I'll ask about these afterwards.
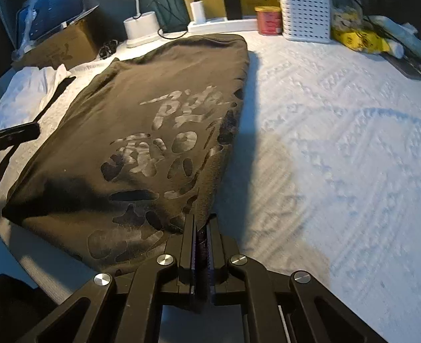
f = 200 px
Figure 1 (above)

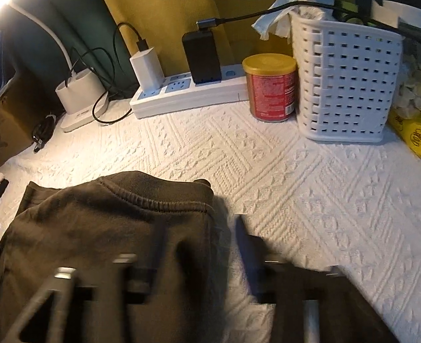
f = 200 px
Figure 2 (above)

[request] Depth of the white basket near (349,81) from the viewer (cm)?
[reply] About 12.7cm.
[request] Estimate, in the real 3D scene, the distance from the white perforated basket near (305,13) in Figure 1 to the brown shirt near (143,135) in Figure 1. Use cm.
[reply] About 36.4cm.
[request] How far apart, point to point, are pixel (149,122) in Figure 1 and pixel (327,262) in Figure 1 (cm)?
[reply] About 19.9cm.
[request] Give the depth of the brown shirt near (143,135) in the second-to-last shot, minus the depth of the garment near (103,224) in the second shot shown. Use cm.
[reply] 4.7cm.
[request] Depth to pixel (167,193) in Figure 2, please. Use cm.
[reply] About 14.4cm.
